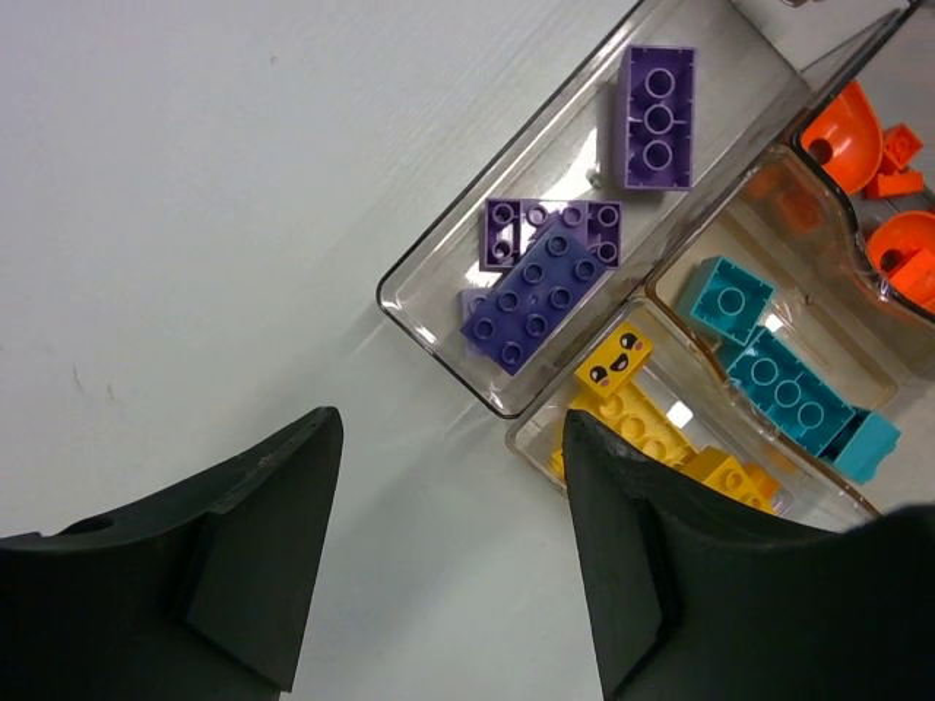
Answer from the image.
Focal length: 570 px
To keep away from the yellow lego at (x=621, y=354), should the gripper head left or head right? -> left
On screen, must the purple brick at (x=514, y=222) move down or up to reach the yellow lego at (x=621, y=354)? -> down
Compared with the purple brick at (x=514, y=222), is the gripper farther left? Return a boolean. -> true
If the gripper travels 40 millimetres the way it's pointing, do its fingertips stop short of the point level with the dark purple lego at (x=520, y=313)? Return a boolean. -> true
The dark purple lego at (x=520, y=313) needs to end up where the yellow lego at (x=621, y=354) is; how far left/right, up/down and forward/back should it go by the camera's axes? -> 42 millimetres right, 18 millimetres down and 10 millimetres back
